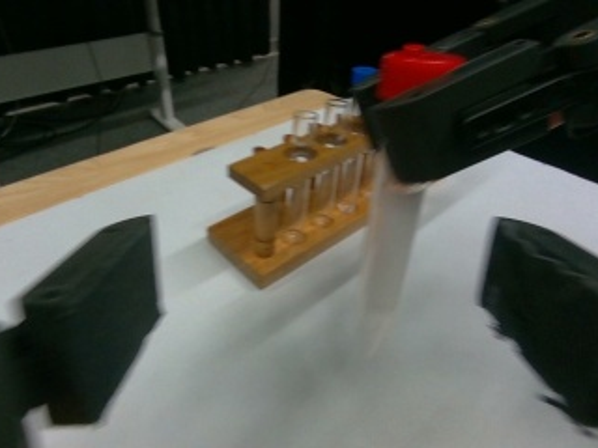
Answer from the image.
<question>Please report the distance between the lens and the wooden rack located at (298, 208).</question>
<answer>About 296 millimeters.</answer>
<question>Where along the depth axis is the hanging tube located at (385, 252), counting from the camera?</question>
<answer>About 145 millimeters.</answer>
<question>From the viewpoint of this shot, is point (228, 312) under 500 millimeters away? True or false?</question>
<answer>True.</answer>
